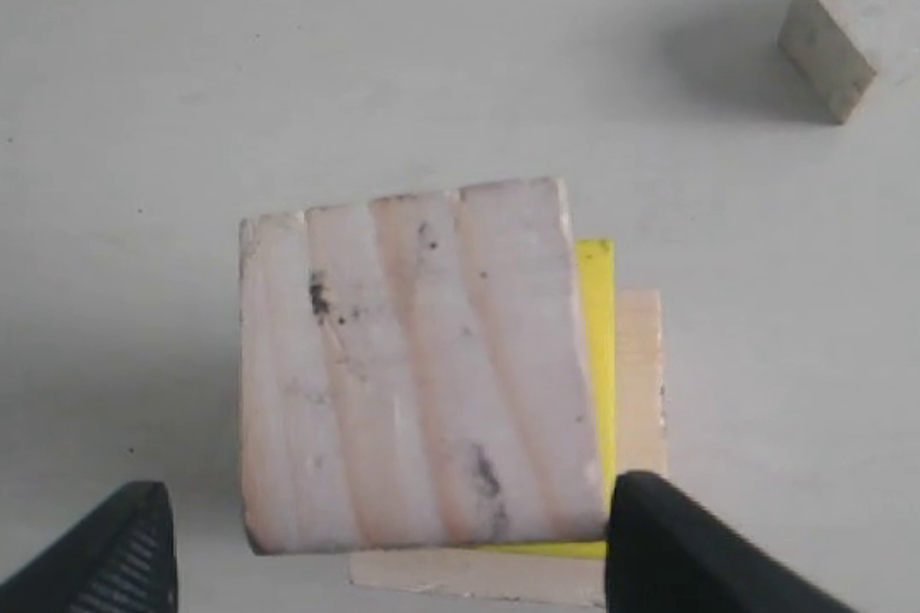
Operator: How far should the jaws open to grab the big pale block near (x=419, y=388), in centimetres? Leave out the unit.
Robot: 4.9
